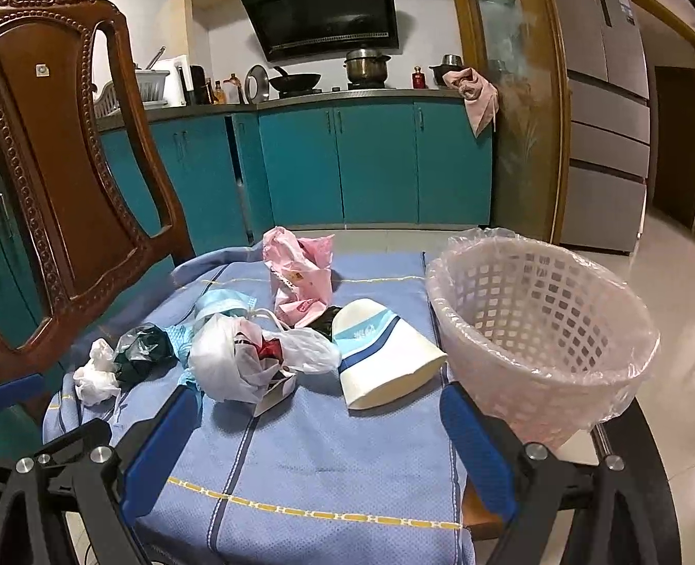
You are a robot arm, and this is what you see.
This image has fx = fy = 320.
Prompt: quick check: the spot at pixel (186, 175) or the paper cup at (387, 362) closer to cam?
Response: The paper cup at (387, 362).

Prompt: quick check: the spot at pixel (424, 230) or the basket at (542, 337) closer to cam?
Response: The basket at (542, 337).

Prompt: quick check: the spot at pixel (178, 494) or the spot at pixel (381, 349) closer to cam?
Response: The spot at pixel (178, 494).

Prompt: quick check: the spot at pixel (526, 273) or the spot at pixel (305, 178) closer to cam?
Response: The spot at pixel (526, 273).

